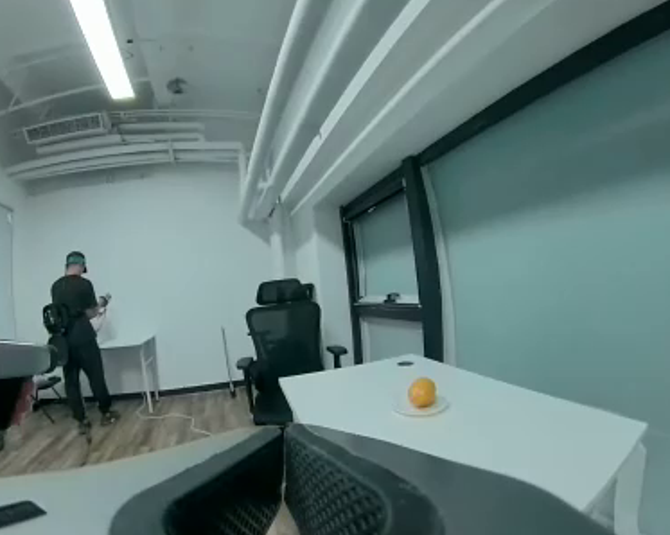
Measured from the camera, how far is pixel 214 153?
279.8 centimetres

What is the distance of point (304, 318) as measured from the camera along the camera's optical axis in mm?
1866

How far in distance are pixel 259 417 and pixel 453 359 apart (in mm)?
1131

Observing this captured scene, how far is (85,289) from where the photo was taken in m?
1.77

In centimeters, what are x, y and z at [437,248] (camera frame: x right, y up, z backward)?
(58.9, 11.2, -155.7)

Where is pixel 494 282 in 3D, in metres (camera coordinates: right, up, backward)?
(0.763, -0.062, -1.235)

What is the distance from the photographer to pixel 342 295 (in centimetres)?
237.6

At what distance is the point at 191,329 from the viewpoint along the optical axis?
278.3 cm

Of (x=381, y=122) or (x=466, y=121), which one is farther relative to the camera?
(x=381, y=122)

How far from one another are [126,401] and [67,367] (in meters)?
1.02

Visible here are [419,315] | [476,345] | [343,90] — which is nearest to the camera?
[343,90]

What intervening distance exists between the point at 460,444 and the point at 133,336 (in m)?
3.18

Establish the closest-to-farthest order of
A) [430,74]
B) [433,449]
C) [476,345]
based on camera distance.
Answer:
[433,449]
[430,74]
[476,345]

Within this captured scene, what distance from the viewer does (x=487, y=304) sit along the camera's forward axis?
127.9cm

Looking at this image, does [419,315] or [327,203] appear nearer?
[419,315]

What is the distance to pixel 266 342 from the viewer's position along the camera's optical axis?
5.725 feet

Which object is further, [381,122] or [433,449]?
[381,122]

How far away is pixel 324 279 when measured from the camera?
91.60 inches

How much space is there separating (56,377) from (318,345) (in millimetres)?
2862

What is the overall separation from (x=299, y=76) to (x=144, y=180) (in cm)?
266.0

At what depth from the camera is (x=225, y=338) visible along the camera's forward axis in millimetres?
2933

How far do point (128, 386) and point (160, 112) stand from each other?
3149mm

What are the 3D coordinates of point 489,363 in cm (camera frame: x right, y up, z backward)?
(79.1, -46.5, -126.1)
